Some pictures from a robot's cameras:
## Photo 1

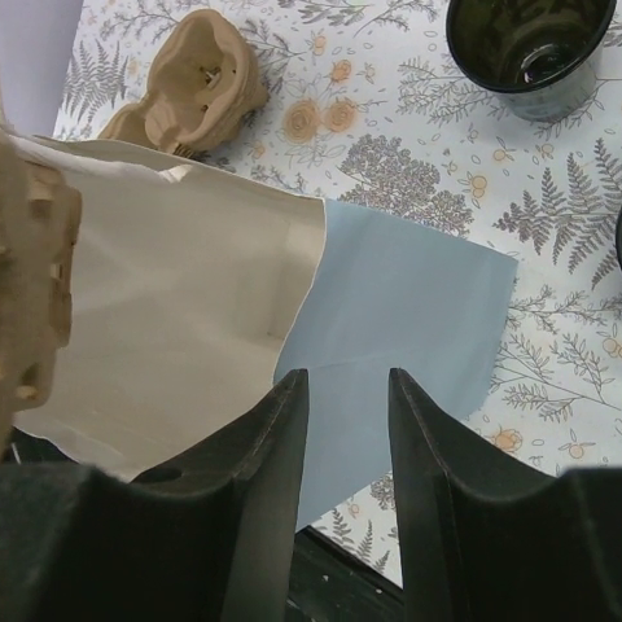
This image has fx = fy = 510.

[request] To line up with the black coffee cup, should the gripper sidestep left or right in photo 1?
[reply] Right.
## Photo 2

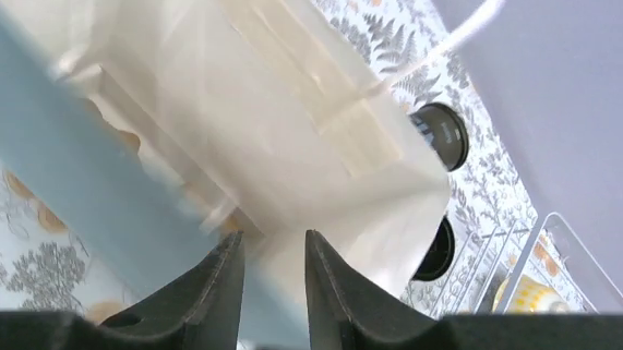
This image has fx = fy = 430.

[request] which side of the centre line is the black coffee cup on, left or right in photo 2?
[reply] Right.
